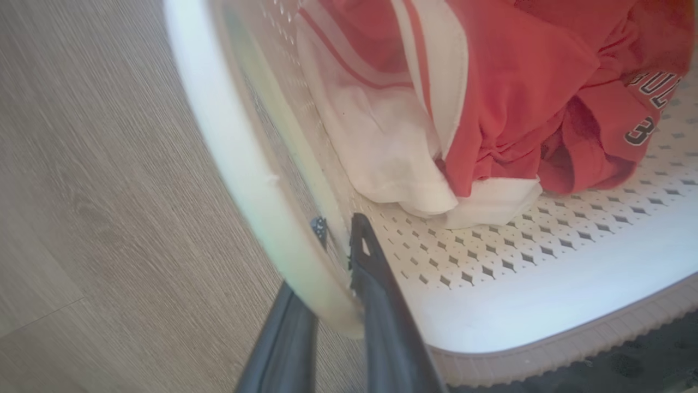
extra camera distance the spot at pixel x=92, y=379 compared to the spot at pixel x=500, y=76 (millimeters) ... 189
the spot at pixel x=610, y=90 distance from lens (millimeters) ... 158
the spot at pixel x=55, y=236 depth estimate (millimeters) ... 268
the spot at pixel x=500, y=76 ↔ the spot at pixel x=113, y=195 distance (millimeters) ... 346
